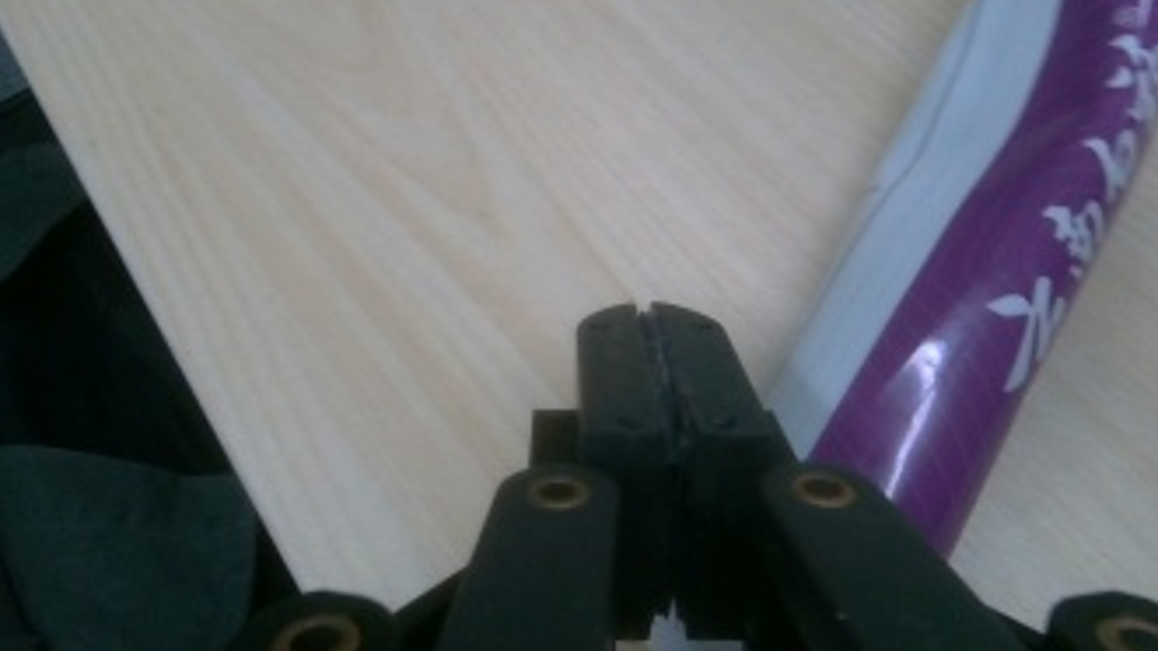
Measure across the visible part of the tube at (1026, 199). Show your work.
Physical size: about 3.6 cm
Edges: (899, 137), (1103, 237)
Apparent size = sqrt((1103 - 899)^2 + (237 - 137)^2) = 227 px
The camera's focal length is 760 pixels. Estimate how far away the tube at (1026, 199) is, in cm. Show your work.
Depth = focal length * physical size / apparent size = 760 * 3.6 / 227 = 12.1 cm
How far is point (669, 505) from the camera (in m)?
0.079
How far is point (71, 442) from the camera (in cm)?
24.7
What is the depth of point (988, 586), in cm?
11.4
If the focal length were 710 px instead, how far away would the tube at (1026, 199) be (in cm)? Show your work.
Depth = focal length * physical size / apparent size = 710 * 3.6 / 227 = 11.3 cm
